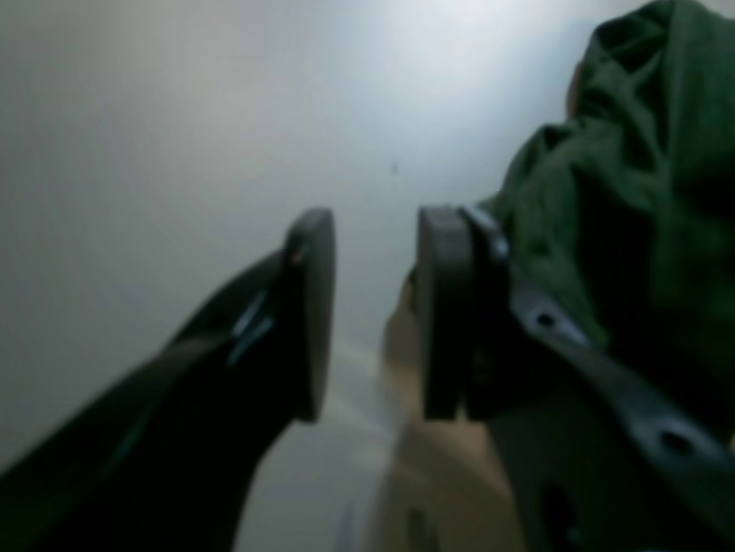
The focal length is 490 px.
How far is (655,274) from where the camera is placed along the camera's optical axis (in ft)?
0.58

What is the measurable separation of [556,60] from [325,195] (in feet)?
0.45

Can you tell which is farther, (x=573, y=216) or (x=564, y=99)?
(x=564, y=99)

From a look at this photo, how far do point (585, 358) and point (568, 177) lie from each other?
0.14 meters

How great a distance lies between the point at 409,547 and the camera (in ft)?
0.56

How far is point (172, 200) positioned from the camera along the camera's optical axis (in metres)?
0.19

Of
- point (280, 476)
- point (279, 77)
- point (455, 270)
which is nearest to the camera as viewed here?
point (455, 270)

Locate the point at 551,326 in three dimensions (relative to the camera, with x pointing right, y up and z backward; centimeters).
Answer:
(3.1, -0.8, -8.0)

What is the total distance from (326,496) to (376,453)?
0.02 m

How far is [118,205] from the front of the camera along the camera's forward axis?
0.18m

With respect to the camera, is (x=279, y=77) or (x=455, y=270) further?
(x=279, y=77)

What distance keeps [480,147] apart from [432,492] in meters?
0.14

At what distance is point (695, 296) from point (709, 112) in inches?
3.00

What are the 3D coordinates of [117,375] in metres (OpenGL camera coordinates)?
(-0.084, -0.034, -0.170)

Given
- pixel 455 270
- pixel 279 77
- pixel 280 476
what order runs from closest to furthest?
1. pixel 455 270
2. pixel 280 476
3. pixel 279 77

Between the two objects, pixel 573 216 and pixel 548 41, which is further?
pixel 548 41

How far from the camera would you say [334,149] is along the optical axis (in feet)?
0.68

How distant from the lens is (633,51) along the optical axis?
22.2 centimetres

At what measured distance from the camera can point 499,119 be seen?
22.4cm

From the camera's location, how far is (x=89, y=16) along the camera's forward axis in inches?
8.02

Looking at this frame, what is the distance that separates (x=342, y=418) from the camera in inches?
6.99

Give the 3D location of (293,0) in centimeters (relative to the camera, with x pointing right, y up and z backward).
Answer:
(-3.2, 12.2, -22.2)

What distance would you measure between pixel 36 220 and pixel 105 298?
0.122 feet
